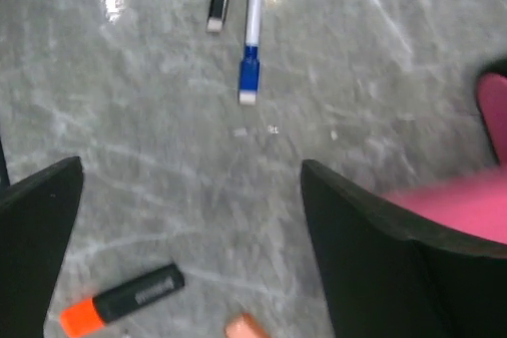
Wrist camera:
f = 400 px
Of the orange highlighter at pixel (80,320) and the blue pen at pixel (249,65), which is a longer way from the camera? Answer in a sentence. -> The orange highlighter is deeper.
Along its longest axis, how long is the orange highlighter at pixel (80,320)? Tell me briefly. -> 10.9 cm.
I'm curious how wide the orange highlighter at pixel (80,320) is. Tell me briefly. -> 2.3 cm or so.
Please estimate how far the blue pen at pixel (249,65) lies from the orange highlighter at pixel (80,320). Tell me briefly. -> 24.5 cm or so.
